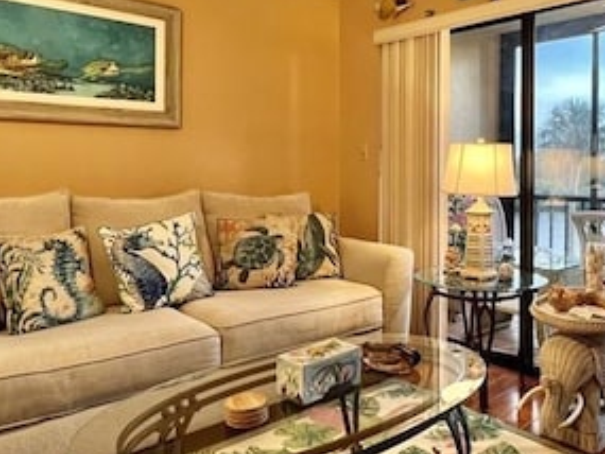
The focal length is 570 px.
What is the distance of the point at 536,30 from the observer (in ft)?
9.22

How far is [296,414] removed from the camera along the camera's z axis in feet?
5.71

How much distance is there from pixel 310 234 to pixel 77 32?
1537 millimetres

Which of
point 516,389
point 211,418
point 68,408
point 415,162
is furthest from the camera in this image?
point 415,162

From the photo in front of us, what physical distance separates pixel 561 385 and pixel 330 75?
2.51 meters

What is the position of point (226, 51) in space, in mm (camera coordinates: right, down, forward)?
(-425, -1052, 3432)

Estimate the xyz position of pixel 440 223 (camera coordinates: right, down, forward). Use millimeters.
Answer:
(837, -24, 3294)

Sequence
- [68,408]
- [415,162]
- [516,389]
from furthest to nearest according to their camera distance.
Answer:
[415,162] → [516,389] → [68,408]

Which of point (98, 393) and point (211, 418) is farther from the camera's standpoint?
point (98, 393)

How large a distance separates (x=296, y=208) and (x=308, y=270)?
439 millimetres

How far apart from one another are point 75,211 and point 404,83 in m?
1.90

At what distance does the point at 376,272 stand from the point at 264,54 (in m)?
1.56

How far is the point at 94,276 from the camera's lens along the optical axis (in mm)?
2726

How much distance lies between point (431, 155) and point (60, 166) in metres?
1.95

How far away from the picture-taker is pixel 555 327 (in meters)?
2.18

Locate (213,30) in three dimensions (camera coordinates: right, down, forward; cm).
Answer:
(-49, -116, 337)

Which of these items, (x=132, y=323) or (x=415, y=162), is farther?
(x=415, y=162)

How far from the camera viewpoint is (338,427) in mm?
1669

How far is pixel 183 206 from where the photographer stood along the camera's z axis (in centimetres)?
310

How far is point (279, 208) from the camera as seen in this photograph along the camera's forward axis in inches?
132

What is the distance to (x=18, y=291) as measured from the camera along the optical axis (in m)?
2.38

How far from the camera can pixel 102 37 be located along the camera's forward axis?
9.89 feet
